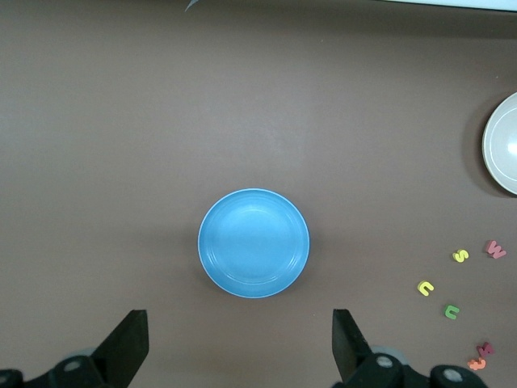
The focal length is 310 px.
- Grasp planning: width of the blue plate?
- 19.7 cm
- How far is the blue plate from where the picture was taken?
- 57.2 cm
